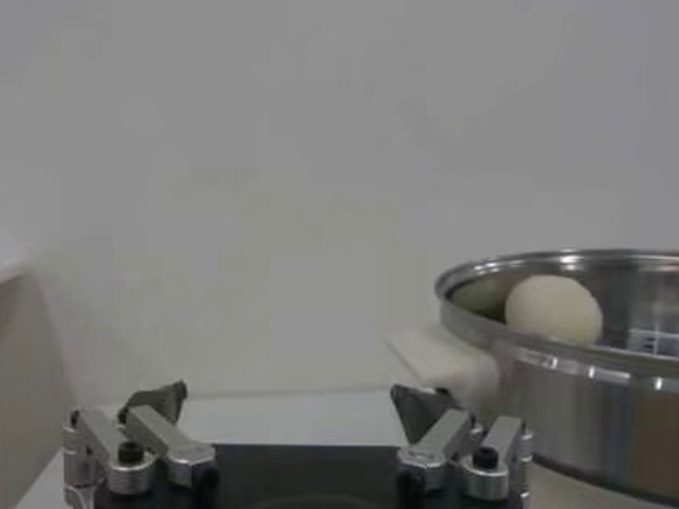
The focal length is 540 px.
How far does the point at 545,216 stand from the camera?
721 mm

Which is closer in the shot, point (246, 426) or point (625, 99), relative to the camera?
point (246, 426)

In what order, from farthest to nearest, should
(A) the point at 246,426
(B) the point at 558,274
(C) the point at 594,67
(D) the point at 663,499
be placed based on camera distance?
(C) the point at 594,67, (A) the point at 246,426, (B) the point at 558,274, (D) the point at 663,499

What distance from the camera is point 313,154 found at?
0.685 m

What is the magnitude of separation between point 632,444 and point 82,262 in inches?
25.10

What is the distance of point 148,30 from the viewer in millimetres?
641

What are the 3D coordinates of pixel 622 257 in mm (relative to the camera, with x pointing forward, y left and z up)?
(498, -243, -3)

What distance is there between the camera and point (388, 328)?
28.73 inches

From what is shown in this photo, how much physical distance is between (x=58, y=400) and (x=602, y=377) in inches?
27.47

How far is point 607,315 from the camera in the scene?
0.499 m

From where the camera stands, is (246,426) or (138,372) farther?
(138,372)

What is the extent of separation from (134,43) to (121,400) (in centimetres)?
47.3

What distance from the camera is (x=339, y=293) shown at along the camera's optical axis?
71.7 centimetres

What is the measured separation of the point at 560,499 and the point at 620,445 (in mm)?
50

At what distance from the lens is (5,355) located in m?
0.692

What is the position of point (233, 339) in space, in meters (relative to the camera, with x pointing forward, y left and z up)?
(0.715, 0.145, -0.115)

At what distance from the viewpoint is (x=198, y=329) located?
709 millimetres

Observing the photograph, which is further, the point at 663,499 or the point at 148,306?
the point at 148,306

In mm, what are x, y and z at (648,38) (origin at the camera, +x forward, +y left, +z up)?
(697, -368, 259)

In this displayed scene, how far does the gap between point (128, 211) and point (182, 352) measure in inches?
7.96

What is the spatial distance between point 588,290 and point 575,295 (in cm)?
4.7

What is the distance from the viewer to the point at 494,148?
2.307ft

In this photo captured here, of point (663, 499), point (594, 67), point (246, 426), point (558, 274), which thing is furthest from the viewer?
point (594, 67)
